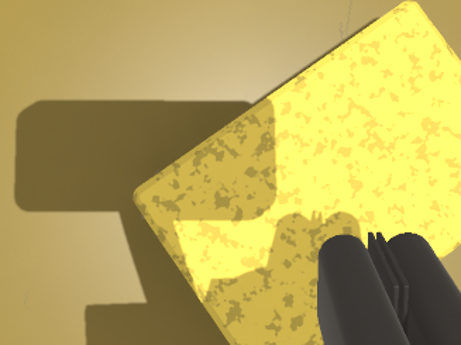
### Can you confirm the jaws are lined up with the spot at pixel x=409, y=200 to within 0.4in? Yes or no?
No.

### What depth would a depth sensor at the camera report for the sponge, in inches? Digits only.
7.0

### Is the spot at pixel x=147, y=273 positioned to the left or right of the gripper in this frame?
left

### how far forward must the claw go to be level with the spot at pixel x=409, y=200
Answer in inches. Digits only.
1.8

